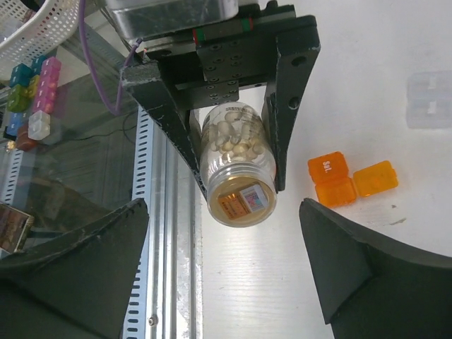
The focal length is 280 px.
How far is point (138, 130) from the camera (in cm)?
48.3
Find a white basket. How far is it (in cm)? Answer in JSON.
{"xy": [54, 24], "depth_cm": 63.1}
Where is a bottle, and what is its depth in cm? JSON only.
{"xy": [237, 159], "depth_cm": 16.4}
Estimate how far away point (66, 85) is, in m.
0.624
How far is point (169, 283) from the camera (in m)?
0.371
